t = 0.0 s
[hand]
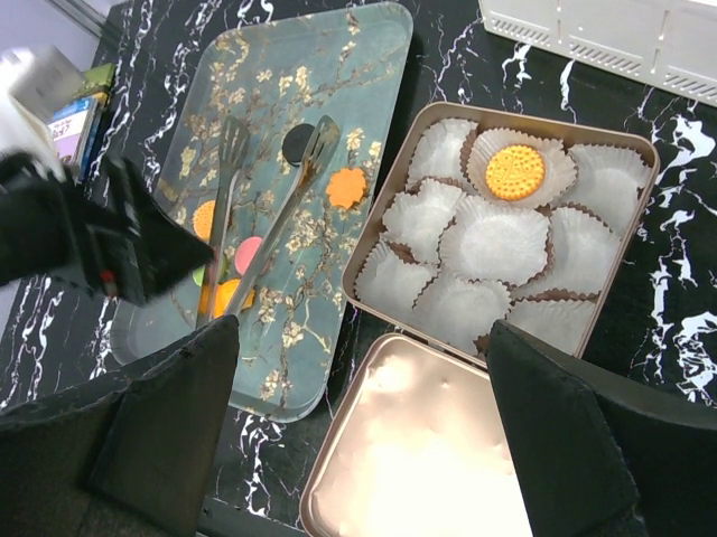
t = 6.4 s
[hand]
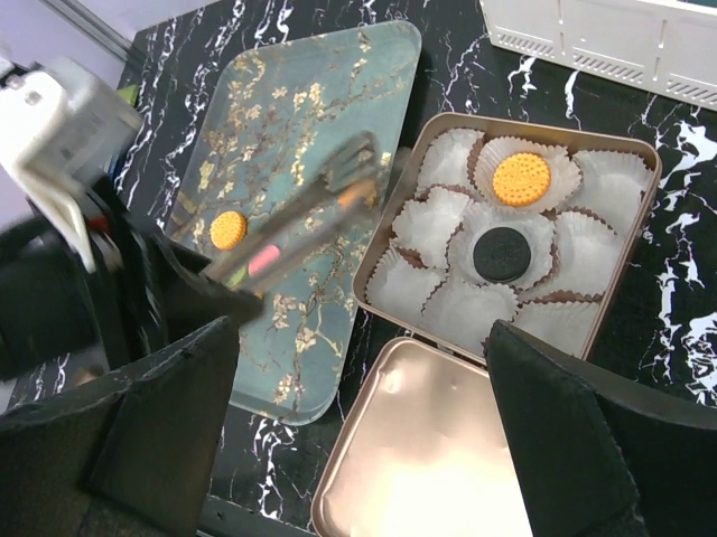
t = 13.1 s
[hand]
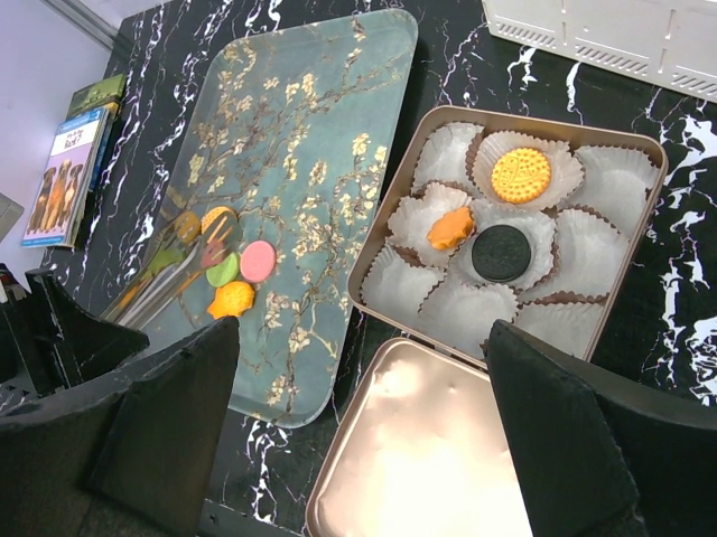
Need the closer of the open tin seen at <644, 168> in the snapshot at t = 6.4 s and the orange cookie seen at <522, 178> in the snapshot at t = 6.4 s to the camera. The open tin.
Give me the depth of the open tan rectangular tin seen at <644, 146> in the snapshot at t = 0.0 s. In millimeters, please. 286 mm, roughly.
